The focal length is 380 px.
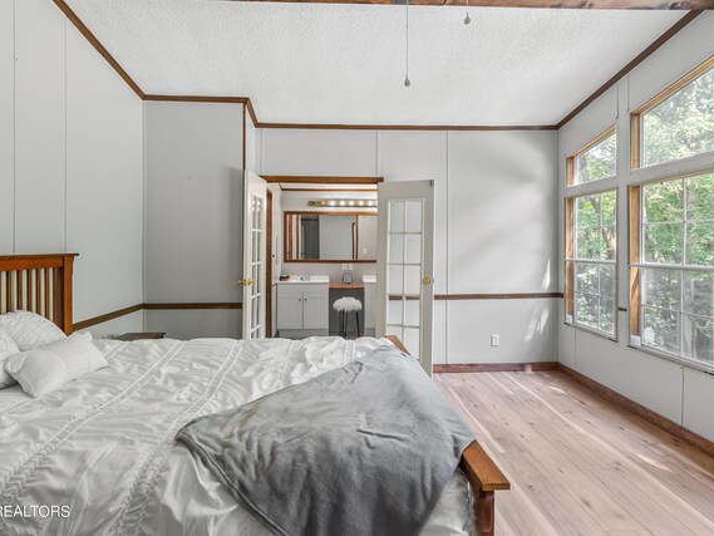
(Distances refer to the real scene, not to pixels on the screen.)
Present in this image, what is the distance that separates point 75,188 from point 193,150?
124 centimetres

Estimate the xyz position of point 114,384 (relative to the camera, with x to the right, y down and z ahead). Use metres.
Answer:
(-1.02, 0.49, 1.60)

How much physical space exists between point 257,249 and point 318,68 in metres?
1.80

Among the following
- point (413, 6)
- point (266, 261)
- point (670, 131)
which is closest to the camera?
point (413, 6)

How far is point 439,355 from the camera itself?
13.7 feet

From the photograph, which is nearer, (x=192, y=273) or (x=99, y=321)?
(x=99, y=321)

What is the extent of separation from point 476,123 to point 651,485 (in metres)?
3.43

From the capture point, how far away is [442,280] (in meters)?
4.18

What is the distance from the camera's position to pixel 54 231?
91.9 inches

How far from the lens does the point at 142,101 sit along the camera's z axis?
350cm

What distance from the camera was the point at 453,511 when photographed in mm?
1042

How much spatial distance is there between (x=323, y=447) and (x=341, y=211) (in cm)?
531

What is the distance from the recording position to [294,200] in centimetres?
622

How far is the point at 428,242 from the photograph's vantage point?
3.83 m

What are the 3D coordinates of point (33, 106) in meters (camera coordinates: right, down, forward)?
(-1.81, -0.90, 2.12)

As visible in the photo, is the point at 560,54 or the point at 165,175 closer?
the point at 560,54

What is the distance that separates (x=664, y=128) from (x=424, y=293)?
232 cm

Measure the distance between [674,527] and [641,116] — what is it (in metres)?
2.89

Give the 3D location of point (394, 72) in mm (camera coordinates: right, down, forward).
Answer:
(305, -1579, 3049)

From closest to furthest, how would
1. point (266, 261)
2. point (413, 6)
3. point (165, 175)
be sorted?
point (413, 6), point (165, 175), point (266, 261)

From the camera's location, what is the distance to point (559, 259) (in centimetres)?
417

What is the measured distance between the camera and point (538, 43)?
105 inches

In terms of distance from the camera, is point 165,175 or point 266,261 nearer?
point 165,175
